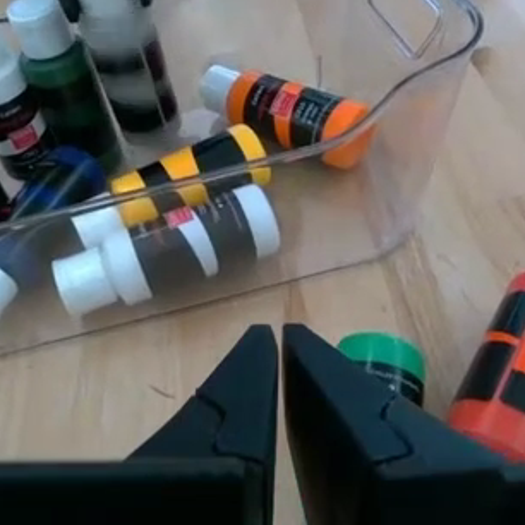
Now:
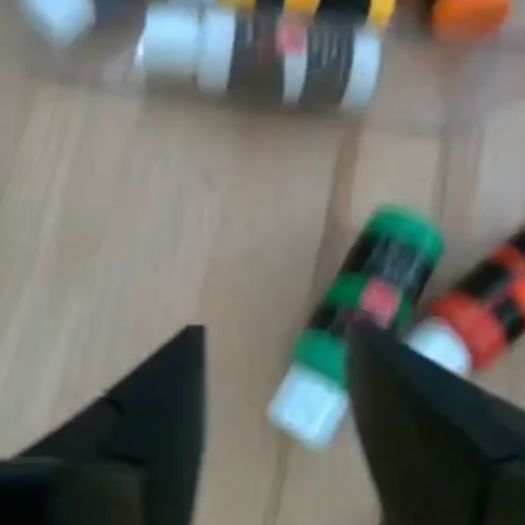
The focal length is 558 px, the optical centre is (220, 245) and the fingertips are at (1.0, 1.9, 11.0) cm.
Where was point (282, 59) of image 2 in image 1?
[181, 235]
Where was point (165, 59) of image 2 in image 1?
[81, 292]
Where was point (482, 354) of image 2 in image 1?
out of view
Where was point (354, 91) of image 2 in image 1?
[260, 231]
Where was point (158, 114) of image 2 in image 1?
[99, 349]
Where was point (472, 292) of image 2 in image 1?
[478, 396]
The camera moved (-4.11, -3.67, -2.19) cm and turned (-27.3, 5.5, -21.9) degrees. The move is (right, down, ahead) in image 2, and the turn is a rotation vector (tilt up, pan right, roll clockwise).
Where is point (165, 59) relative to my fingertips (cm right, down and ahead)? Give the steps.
In image 1: (81, 292)
Lens distortion: small
With the camera's turn undone = (81, 292) rotated by (27.3, -5.5, 21.9) degrees = (52, -60)
Parallax in y = -60 - 59 = -119 px
Pixels from centre = -60 - 245 = -305 px
Depth = (focal length * move down - pixels from centre * move ahead) / parallax = (558 * (-3.67) - (-305) * (-2.19)) / (-119) = (-2047.86 - 667.95) / (-119) = -2715.81 / (-119) = 22.8 cm
Right of the camera = (x - centre x) * depth / focal length = (165 - 220) * 22.8 / 558 = -2.2 cm
Down from the camera = (y - centre y) * depth / focal length = (59 - 245) * 22.8 / 558 = -7.6 cm
Offset = (right, down, depth) - fingertips = (-2.2, -7.6, 22.8) - (1.0, 1.9, 11.0) = (-3.2, -9.5, 11.8) cm
Would closing now pinch that exact spot? no
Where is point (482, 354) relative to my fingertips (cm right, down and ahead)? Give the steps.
In image 1: out of view, so can't triangulate
Estimated depth ≈ 21.9 cm
Right of the camera = (x - centre x) * depth / focal length = (482 - 220) * 21.9 / 558 = 10.3 cm
Down from the camera = (y - centre y) * depth / focal length = (354 - 245) * 21.9 / 558 = 4.3 cm
Offset = (right, down, depth) - fingertips = (10.3, 4.3, 21.9) - (1.0, 1.9, 11.0) = (9.3, 2.4, 10.9) cm
Would closing now pinch that exact spot? no
